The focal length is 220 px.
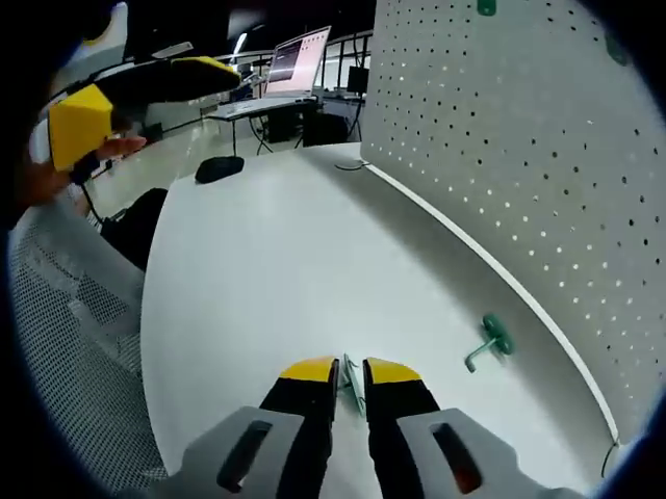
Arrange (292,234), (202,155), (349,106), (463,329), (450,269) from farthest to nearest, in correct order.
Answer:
(202,155), (349,106), (292,234), (450,269), (463,329)

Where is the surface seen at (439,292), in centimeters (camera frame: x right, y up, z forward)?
(8.8, -3.5, 19.2)

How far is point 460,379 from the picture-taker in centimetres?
13.1

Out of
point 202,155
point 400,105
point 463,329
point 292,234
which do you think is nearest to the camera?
point 463,329

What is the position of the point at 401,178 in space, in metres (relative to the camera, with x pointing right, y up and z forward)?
(0.087, 0.122, 0.326)

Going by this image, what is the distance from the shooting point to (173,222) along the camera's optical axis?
0.793 feet

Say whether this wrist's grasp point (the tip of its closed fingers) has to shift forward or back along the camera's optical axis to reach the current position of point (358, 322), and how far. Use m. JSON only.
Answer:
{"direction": "forward", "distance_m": 0.039}

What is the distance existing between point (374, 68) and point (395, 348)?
16.06 inches

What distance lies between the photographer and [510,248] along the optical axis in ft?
0.644

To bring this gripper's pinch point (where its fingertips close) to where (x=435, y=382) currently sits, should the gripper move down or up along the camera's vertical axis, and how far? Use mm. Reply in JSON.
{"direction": "down", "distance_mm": 37}

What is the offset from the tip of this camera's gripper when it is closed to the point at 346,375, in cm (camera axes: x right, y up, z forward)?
(-1.2, -2.7, 0.6)

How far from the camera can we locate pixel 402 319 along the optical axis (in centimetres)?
17.0

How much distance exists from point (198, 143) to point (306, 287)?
4.711 metres

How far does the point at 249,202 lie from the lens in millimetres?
283

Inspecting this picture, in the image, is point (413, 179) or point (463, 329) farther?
point (413, 179)

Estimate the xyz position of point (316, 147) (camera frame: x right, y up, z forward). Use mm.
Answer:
(-71, 261, 482)

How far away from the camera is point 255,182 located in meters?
0.329

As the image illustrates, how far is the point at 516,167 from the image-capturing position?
0.527 ft

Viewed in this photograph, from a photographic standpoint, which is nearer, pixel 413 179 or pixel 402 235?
pixel 402 235

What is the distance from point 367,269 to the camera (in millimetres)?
208

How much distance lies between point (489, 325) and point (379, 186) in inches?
10.32

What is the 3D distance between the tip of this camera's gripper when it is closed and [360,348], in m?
0.026

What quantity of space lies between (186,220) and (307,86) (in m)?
0.499

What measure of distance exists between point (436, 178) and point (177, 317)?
33.4 cm

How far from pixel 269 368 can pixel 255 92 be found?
191.15 inches

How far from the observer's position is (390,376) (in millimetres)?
82

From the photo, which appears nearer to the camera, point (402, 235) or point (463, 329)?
point (463, 329)
